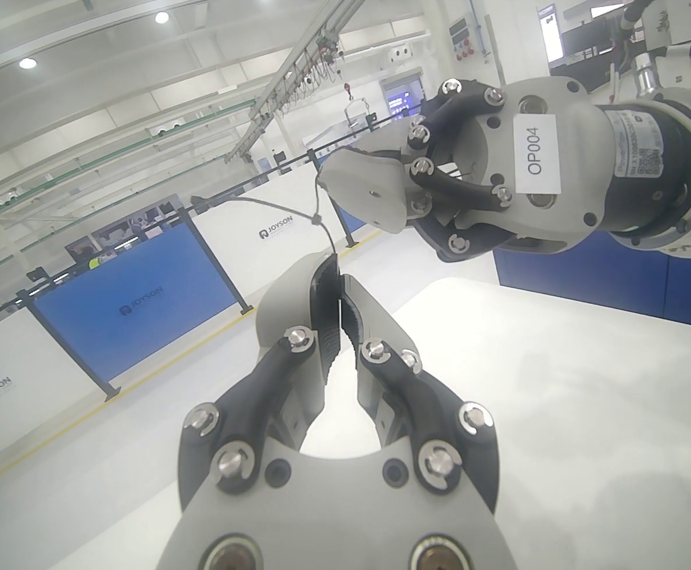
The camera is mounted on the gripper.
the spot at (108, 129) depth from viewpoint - 4.04 m
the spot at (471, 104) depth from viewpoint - 0.11 m
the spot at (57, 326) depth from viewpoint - 2.28 m
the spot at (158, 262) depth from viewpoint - 2.57 m
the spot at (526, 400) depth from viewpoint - 0.35 m
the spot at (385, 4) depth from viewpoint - 4.29 m
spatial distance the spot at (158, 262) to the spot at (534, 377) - 3.01 m
